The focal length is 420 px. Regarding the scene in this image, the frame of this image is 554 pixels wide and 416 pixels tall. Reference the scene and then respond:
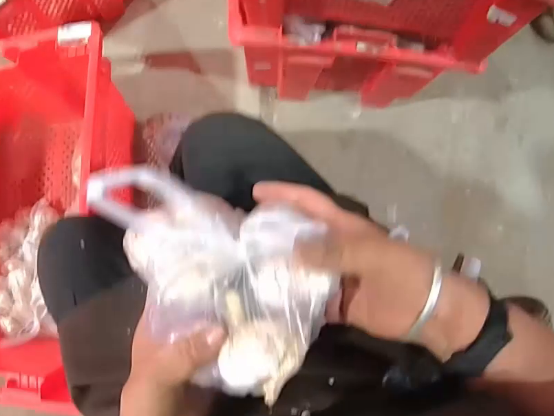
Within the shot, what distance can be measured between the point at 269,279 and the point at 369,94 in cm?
74.9

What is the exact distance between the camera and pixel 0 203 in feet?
2.777

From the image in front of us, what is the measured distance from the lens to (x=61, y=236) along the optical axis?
16.00 inches

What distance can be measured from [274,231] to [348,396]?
0.515 feet

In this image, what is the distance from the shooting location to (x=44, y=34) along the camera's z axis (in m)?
0.597

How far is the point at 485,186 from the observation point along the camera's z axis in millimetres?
907

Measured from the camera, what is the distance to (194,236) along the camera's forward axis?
0.268 metres

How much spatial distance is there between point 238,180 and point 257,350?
186mm

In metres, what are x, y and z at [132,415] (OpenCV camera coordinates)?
(-0.097, 0.144, 0.255)

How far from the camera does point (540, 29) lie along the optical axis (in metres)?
0.879

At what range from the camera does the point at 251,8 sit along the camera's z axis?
0.549 metres

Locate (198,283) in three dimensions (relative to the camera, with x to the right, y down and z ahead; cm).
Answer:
(-4.9, 4.7, 26.0)

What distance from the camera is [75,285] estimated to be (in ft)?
1.271

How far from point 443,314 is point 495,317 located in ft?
0.157

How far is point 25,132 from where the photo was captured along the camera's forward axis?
0.867 m

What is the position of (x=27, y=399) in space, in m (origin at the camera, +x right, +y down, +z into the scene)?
(-0.369, 0.286, 0.506)
